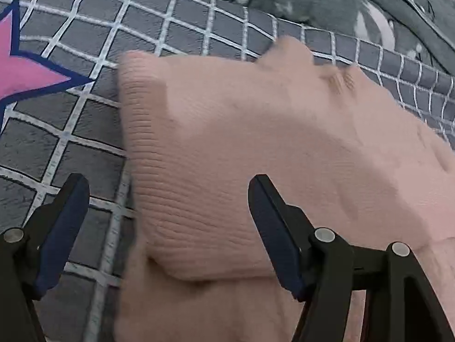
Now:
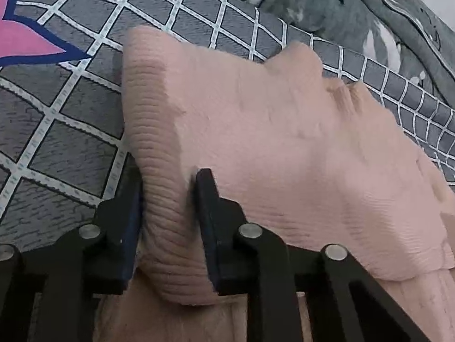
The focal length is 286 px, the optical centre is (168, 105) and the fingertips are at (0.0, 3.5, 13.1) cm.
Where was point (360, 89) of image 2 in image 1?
[354, 72]
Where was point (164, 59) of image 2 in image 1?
[155, 77]
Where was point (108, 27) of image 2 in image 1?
[106, 50]
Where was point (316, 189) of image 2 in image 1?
[316, 174]
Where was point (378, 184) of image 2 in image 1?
[379, 162]
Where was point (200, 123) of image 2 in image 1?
[196, 128]
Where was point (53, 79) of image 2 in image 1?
[62, 105]
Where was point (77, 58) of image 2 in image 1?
[82, 83]
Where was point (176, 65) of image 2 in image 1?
[166, 78]
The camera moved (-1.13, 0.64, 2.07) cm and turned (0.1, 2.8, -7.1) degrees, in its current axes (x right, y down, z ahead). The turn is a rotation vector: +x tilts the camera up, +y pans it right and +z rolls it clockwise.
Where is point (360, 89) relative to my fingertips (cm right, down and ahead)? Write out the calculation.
Match in image 1: (354, 72)
Lens distortion: too large to triangulate
Estimated depth ≈ 26.9 cm
Right of the camera ≈ 21.7 cm
Down from the camera ≈ -1.8 cm
Offset = (right, down, depth) − fingertips = (21.7, -1.8, 26.9) − (0.0, 3.5, 13.1) = (21.7, -5.3, 13.8) cm
Is that point where the fingertips would close? no
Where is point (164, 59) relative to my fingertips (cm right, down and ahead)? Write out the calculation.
Match in image 1: (155, 77)
Lens distortion: small
With the camera's turn undone = (155, 77) rotated by (-0.1, -2.8, 7.1) degrees = (145, 75)
Parallax in x = 145 − 164 = -19 px
Pixels from centre = 145 − 168 = -23 px
Depth = (focal length × move right − pixels from centre × move ahead) ÷ parallax = (286 × (-1.13) − (-23) × 2.07) ÷ (-19) = (-323.18 − (-47.61)) ÷ (-19) = -275.57 ÷ (-19) = 14.5 cm
Right of the camera = (x − centre x) × depth ÷ focal length = (164 − 168) × 14.5 ÷ 286 = -0.2 cm
Down from the camera = (y − centre y) × depth ÷ focal length = (59 − 105) × 14.5 ÷ 286 = -2.3 cm
Offset = (right, down, depth) − fingertips = (-0.2, -2.3, 14.5) − (0.0, 3.5, 13.1) = (-0.2, -5.8, 1.4) cm
Is that point where the fingertips would close? no
